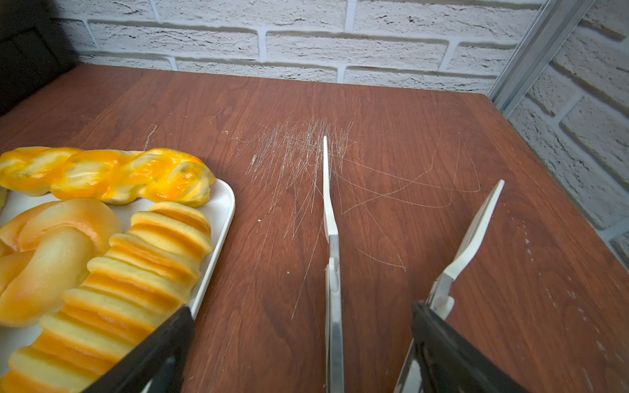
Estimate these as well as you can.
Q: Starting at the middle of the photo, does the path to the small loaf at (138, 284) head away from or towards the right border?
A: away from
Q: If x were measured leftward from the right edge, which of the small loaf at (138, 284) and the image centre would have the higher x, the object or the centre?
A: the object
